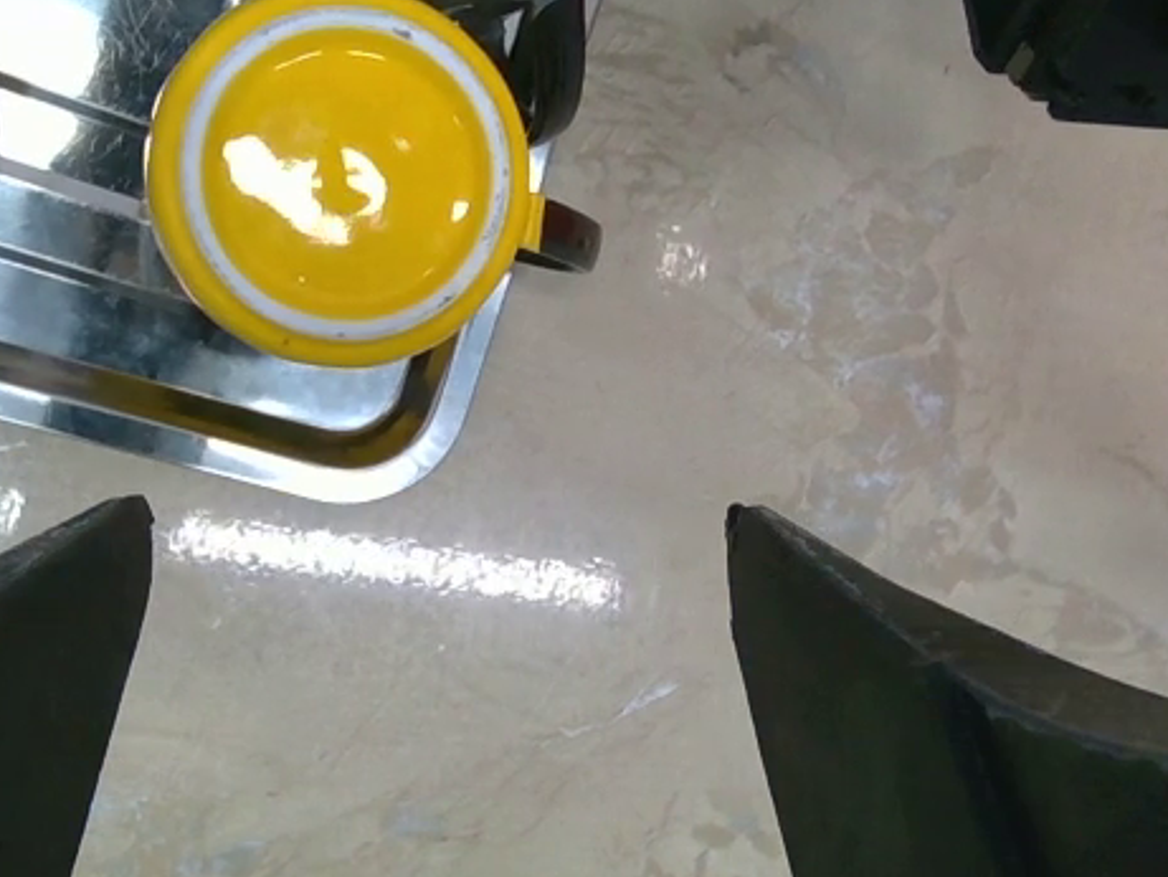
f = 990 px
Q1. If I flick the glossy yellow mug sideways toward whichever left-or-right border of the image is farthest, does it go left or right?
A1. right

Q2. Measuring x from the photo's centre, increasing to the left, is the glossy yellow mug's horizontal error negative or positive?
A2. positive

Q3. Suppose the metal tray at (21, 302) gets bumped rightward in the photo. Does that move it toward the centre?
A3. yes

